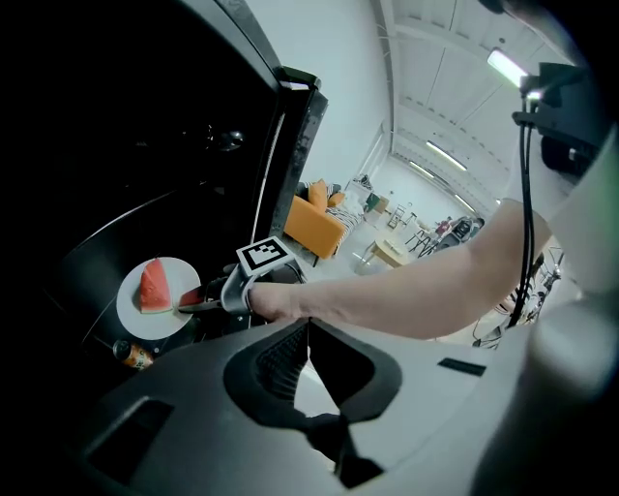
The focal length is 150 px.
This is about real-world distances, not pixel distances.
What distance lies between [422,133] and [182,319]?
183.66 inches

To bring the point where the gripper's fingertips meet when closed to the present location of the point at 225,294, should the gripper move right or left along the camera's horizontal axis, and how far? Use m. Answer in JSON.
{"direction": "left", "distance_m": 0.100}

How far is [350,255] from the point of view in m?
1.926

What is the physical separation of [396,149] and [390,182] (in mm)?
1158

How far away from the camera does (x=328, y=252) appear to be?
52.61 inches

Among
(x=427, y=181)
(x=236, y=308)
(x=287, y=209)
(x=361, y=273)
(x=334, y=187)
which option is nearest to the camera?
(x=236, y=308)

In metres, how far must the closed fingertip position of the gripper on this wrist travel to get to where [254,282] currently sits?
0.091

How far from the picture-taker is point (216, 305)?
0.502 ft

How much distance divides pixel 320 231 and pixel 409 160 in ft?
16.391

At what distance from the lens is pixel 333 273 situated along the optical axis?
59.24 inches

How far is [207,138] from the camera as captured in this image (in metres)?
0.137

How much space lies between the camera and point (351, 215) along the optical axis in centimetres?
205.3

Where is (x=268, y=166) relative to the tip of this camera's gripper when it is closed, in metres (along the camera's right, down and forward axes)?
(-0.071, -0.179, 0.093)

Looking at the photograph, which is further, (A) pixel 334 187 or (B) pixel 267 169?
(A) pixel 334 187

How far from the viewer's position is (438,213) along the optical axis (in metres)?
3.992

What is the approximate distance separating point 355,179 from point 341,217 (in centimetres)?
164.0

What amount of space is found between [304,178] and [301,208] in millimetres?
380

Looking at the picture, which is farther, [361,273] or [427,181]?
[427,181]

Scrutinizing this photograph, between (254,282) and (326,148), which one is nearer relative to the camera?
(254,282)

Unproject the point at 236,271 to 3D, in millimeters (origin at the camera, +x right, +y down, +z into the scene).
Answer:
(-91, 29, 169)

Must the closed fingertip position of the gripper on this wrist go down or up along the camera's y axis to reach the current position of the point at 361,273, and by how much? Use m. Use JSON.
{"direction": "down", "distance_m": 0.247}

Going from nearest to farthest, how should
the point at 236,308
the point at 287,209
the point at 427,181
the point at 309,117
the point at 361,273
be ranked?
the point at 236,308 < the point at 309,117 < the point at 287,209 < the point at 361,273 < the point at 427,181

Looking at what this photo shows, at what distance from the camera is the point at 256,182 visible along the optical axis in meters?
0.209

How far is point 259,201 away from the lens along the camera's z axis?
0.766ft

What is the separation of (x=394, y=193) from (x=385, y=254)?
4154 millimetres

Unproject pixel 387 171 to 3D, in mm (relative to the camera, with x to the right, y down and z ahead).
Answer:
(2649, -2594, 4309)

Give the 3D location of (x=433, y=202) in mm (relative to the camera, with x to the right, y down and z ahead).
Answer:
(4220, -1532, 3970)
